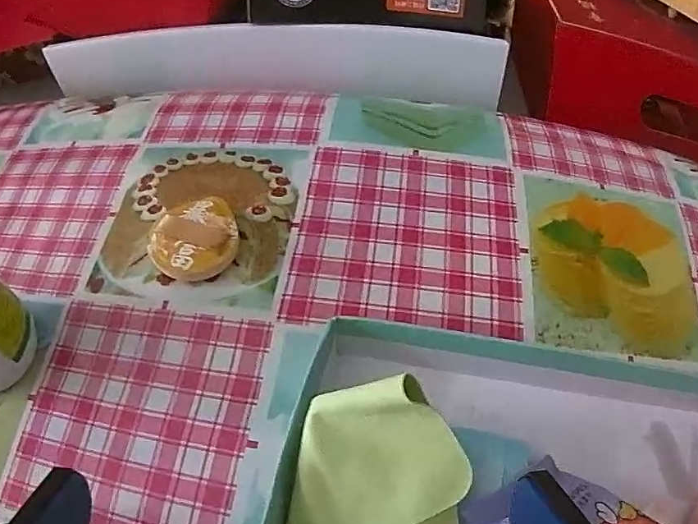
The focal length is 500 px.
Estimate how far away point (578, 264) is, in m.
0.24
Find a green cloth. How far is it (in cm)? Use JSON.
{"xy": [368, 484], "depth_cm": 17.2}
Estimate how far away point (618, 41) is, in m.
0.30
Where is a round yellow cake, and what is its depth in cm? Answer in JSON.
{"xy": [193, 246], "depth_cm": 25.5}
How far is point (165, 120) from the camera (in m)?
0.33
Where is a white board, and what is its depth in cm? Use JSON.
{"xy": [277, 62], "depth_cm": 35.3}
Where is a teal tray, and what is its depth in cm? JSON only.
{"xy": [328, 337], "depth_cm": 21.0}
